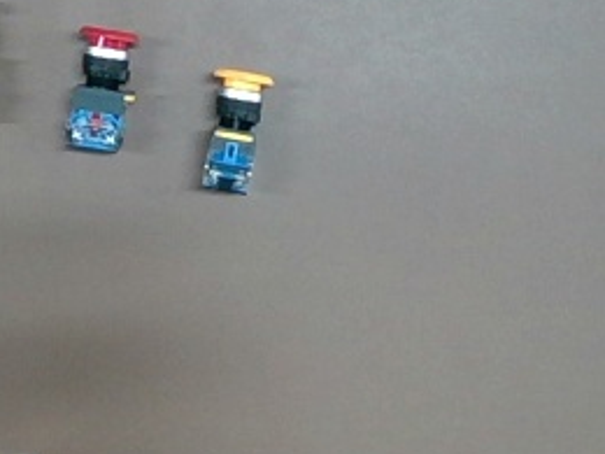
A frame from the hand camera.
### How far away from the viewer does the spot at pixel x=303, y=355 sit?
Close to 63.0 cm.

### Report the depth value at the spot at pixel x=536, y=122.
Estimated at 62.4 cm.

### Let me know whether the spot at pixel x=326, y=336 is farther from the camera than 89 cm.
Nope.

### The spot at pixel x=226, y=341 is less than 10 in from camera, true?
Nope.

